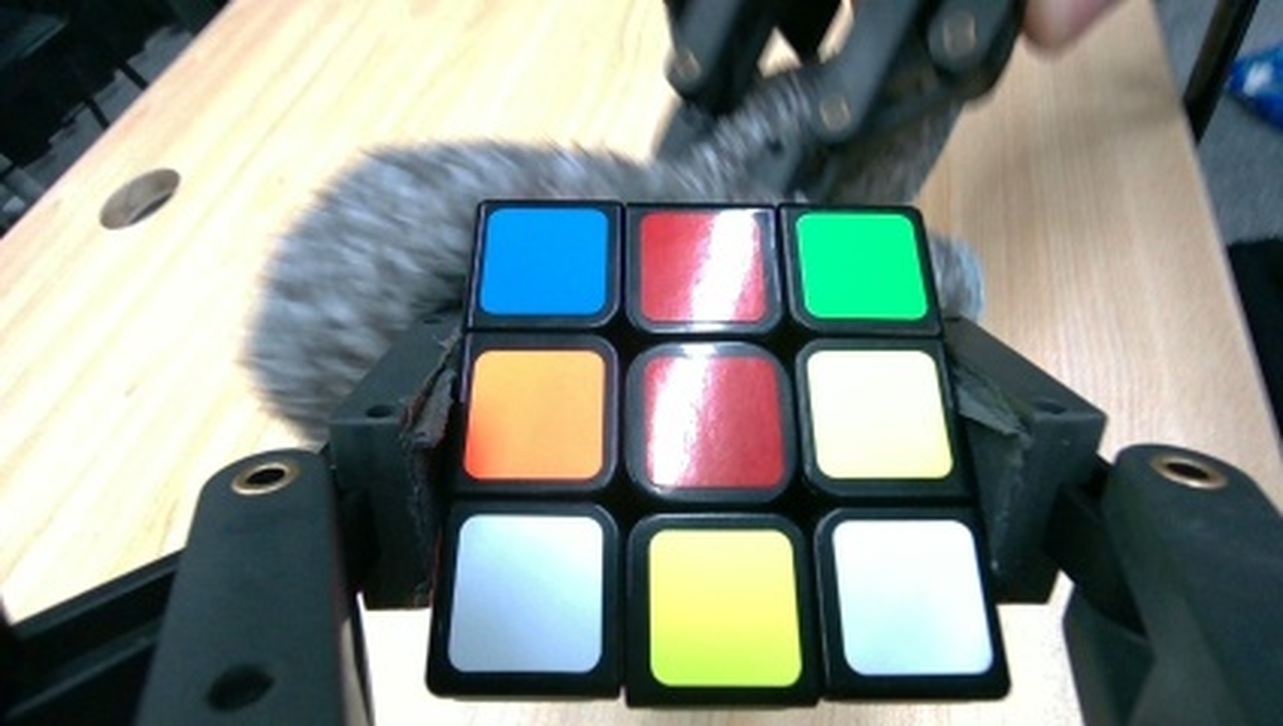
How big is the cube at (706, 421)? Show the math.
Real span: about 2.0 cm
Edge pixels: (627, 421), (791, 421)
Span in the image = 791 - 627 = 164 px
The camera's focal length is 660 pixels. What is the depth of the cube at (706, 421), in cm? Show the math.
Depth = focal length * real span / span in the image = 660 * 2.0 / 164 = 8.0 cm
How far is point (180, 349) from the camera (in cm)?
30.1
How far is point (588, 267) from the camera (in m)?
0.089
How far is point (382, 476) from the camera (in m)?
0.073
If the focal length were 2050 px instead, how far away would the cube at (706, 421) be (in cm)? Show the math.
Depth = focal length * real span / span in the image = 2050 * 2.0 / 164 = 25.0 cm
